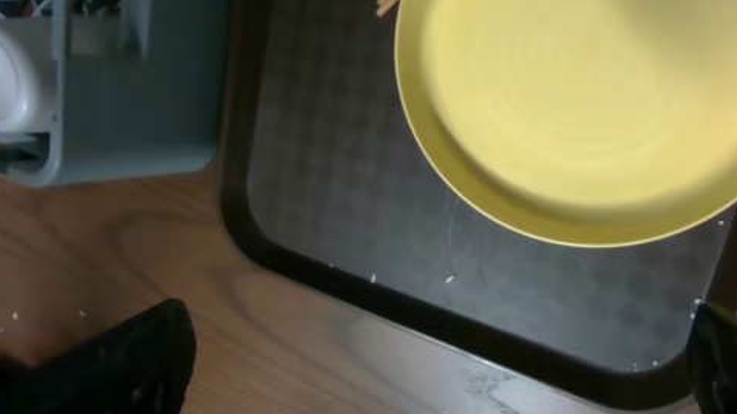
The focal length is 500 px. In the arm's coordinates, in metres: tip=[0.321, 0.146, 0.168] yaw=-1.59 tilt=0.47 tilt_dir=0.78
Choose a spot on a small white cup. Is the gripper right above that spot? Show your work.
Small white cup: at (3, 85)
Going straight down, the gripper lands at: (551, 199)
Offset right in the picture ≈ -0.256 m
Offset up in the picture ≈ 0.055 m
Picture right, in the arm's axes = (cos(yaw), sin(yaw)) = (cos(-1.59), sin(-1.59)) = (-0.019, -1.000)
Picture up, in the arm's axes = (-sin(yaw), cos(yaw)) = (1.000, -0.019)
Move = offset right × picture right + offset up × picture up = -0.256 × (-0.019, -1.000) + 0.055 × (1.000, -0.019) = (0.060, 0.255) m
Target = tip + move = (0.321, 0.146) + (0.060, 0.255) = (0.381, 0.401) m
Distance to move = √(0.060² + 0.255²) = 0.262 m
Lined up (within 0.02 m)? 0.262 ≥ 0.02, so no
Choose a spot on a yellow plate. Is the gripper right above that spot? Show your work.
Yellow plate: at (615, 19)
Going straight down, the gripper lands at: (551, 199)
Offset right in the picture ≈ 0.027 m
Offset up in the picture ≈ 0.088 m
Picture right, in the arm's axes = (cos(yaw), sin(yaw)) = (cos(-1.59), sin(-1.59)) = (-0.019, -1.000)
Picture up, in the arm's axes = (-sin(yaw), cos(yaw)) = (1.000, -0.019)
Move = offset right × picture right + offset up × picture up = 0.027 × (-0.019, -1.000) + 0.088 × (1.000, -0.019) = (0.087, -0.029) m
Target = tip + move = (0.321, 0.146) + (0.087, -0.029) = (0.408, 0.117) m
Distance to move = √(0.087² + (-0.029)²) = 0.092 m
Lined up (within 0.02 m)? 0.092 ≥ 0.02, so no
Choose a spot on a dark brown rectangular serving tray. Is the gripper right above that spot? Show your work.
Dark brown rectangular serving tray: at (343, 217)
Going straight down, the gripper lands at: (551, 199)
Offset right in the picture ≈ -0.125 m
Offset up in the picture ≈ -0.020 m
Picture right, in the arm's axes = (cos(yaw), sin(yaw)) = (cos(-1.59), sin(-1.59)) = (-0.019, -1.000)
Picture up, in the arm's axes = (-sin(yaw), cos(yaw)) = (1.000, -0.019)
Move = offset right × picture right + offset up × picture up = -0.125 × (-0.019, -1.000) + (-0.020) × (1.000, -0.019) = (-0.018, 0.125) m
Target = tip + move = (0.321, 0.146) + (-0.018, 0.125) = (0.303, 0.271) m
Distance to move = √((-0.018)² + 0.125²) = 0.126 m
Lined up (within 0.02 m)? 0.126 ≥ 0.02, so no
